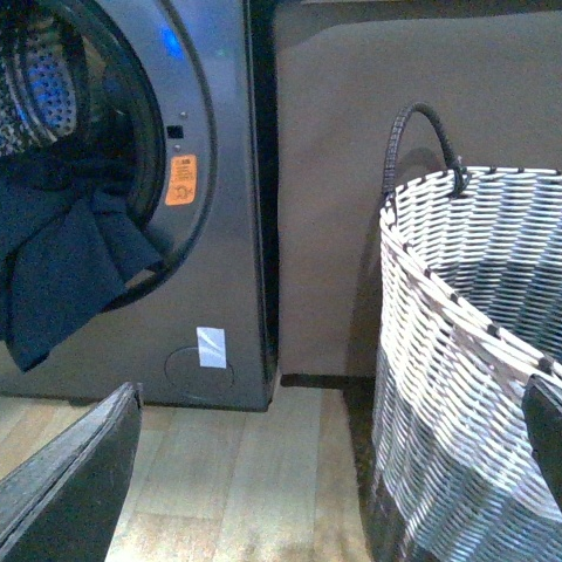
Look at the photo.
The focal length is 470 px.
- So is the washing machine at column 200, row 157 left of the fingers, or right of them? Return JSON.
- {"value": "left"}
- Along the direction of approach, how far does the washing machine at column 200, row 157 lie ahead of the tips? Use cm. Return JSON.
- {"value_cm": 40.9}
